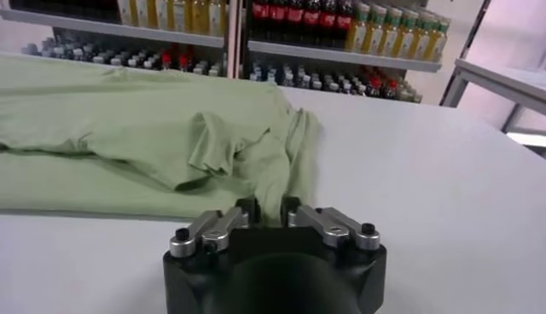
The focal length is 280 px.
Depth to the surface at (467, 207), please. (Unit: inches) Return JSON.
Answer:
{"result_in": 10.2}
what depth is the surface at (343, 123) at
(Unit: inches) Return JSON.
Answer:
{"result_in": 15.2}
Which sits further from the lens, the surface at (66, 287) or the surface at (124, 97)? Return JSON.
Answer:
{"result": "surface at (124, 97)"}
Depth check: is the surface at (505, 43) in front of the surface at (460, 278) from the camera's point of view? Return JSON.
Answer:
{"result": false}
What's the camera's distance to the surface at (436, 63)? (Unit: inches) Return JSON.
Answer:
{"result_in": 49.7}
